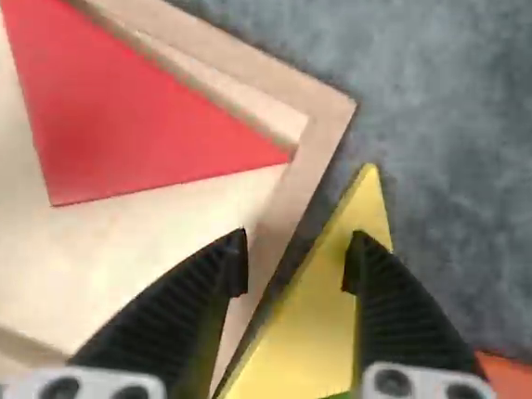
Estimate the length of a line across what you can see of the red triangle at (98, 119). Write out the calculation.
Physical size ≈ 4.7 cm
Opposite edges: (48, 194), (141, 56)
Size in the image = √((141 − 48)² + (194 − 56)²) = 166 px
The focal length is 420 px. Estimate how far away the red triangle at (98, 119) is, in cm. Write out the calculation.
Depth = focal length × physical size ÷ size in the image = 420 × 4.7 ÷ 166 = 11.9 cm
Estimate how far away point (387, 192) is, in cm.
13.3
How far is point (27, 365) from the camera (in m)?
0.135
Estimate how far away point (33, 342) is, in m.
0.136
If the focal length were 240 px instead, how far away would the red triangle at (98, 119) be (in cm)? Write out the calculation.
Depth = focal length × physical size ÷ size in the image = 240 × 4.7 ÷ 166 = 6.8 cm
